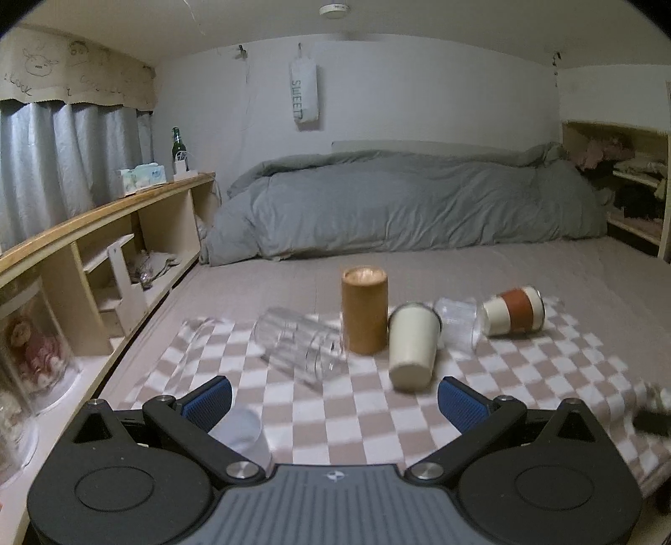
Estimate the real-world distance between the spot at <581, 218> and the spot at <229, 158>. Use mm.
about 1676mm

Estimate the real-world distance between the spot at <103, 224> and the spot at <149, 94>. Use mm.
about 1046mm

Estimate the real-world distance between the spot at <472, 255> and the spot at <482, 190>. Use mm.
about 367mm

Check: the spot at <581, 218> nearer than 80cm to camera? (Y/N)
N

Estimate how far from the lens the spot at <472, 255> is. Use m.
about 1.039m

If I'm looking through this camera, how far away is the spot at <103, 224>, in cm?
about 51.3cm

